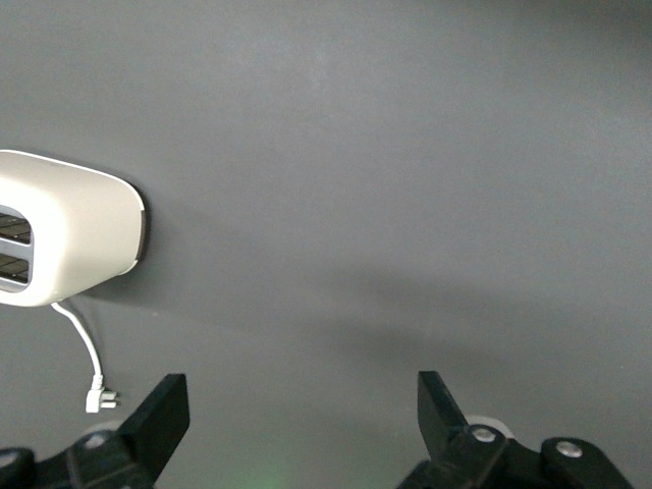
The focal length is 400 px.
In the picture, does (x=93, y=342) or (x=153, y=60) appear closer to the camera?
(x=153, y=60)

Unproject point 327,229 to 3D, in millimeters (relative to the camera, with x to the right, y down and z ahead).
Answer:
(-2, -25, 509)

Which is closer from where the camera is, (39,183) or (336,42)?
(39,183)

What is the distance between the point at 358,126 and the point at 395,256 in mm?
168

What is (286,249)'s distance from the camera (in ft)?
1.704

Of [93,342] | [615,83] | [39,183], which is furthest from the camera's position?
[93,342]

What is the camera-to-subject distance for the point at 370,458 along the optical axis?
57.3 centimetres

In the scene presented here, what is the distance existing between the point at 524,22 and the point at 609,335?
15.68 inches

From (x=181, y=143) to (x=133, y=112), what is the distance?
7.2 cm

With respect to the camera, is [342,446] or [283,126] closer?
[283,126]

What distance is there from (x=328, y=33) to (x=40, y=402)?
2.225 feet

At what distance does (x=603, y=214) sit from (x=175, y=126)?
54.0cm

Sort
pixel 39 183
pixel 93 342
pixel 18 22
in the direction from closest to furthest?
pixel 39 183, pixel 18 22, pixel 93 342

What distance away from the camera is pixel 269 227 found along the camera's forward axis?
0.515 meters

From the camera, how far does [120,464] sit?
96 mm

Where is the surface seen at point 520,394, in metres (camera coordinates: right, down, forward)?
(0.259, 0.198, 0.532)

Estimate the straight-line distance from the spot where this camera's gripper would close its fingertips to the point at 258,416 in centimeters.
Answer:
45.9

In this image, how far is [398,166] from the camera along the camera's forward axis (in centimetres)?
48.5

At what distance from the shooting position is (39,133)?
20.29 inches

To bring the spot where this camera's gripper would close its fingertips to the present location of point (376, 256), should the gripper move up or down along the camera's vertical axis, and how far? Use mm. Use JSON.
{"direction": "up", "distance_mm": 53}

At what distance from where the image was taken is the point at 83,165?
519 mm

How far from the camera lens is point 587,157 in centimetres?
46.4

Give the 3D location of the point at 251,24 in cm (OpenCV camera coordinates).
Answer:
(-9.3, -26.6, 46.5)

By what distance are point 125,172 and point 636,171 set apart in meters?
0.633

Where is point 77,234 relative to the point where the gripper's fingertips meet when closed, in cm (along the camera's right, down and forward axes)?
(-24.5, -7.7, 23.4)

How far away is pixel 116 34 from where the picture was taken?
48.1cm

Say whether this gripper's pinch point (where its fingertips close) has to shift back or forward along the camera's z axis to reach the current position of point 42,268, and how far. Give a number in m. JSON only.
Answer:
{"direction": "forward", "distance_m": 0.215}
